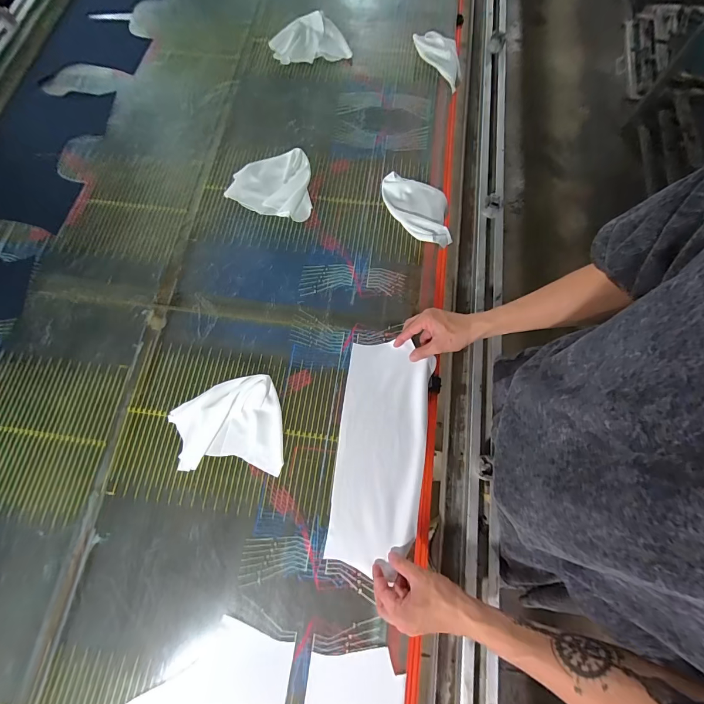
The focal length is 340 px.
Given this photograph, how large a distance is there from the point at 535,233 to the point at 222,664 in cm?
186.1

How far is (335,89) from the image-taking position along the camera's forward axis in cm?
85.3

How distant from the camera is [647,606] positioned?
27.6 cm

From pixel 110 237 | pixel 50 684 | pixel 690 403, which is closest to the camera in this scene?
pixel 690 403

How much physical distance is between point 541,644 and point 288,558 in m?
0.358

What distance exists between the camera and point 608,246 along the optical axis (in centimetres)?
40.6

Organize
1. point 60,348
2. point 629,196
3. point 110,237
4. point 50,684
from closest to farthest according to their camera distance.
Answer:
point 50,684
point 60,348
point 110,237
point 629,196

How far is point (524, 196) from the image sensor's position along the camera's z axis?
1711mm

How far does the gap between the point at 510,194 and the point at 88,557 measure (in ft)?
7.160

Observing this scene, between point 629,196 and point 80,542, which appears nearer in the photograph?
point 80,542

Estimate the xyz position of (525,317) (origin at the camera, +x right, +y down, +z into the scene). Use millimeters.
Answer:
(261, -53, 519)

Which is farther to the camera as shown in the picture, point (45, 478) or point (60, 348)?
point (60, 348)

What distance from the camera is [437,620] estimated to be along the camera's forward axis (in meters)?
0.442

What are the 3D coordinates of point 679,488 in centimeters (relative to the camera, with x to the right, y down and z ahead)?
(20.0, 8.3, 21.0)

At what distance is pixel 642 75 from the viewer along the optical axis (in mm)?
1863

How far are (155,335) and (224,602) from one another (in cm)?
48.4

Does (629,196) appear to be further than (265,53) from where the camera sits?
Yes

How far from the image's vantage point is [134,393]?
64.0 cm

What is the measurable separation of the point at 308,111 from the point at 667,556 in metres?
0.989

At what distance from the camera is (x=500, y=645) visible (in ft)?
1.313

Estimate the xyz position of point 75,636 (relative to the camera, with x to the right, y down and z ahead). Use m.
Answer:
(-0.426, 0.438, 0.531)

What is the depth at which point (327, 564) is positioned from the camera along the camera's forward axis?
552 mm

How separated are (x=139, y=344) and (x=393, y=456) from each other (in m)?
0.534
